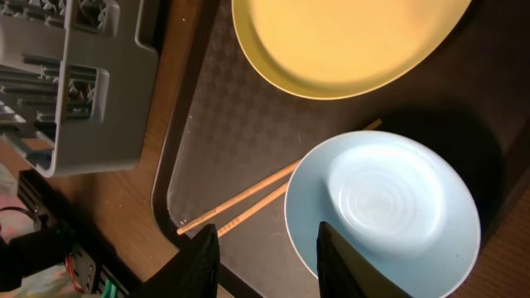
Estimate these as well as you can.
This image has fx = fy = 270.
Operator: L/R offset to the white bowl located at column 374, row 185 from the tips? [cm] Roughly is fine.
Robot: right: 9 centimeters
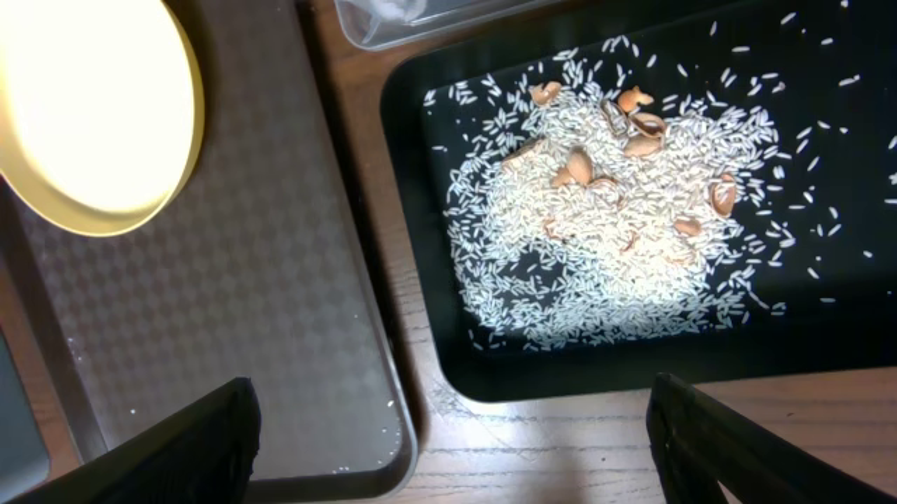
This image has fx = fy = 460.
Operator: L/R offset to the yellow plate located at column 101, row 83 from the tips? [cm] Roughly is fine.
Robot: left: 24 centimeters
